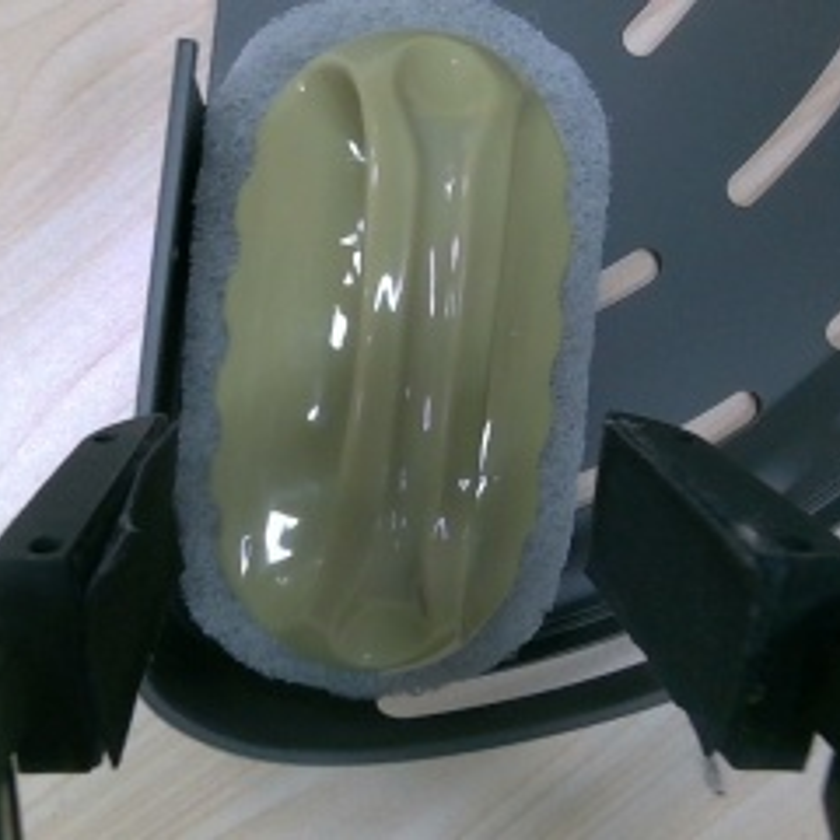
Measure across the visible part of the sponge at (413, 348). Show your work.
Actual span ≈ 7.7 cm
Edge pixels: (188, 326), (585, 365)
Apparent span = √((585 − 188)² + (365 − 326)²) = 399 px
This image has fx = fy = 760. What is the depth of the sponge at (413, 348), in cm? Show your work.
Depth = focal length × actual span ÷ apparent span = 760 × 7.7 ÷ 399 = 14.7 cm
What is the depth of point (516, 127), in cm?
13.2
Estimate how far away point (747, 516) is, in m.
0.07
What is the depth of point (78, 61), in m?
0.16
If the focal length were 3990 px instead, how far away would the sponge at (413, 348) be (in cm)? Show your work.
Depth = focal length × actual span ÷ apparent span = 3990 × 7.7 ÷ 399 = 77.0 cm
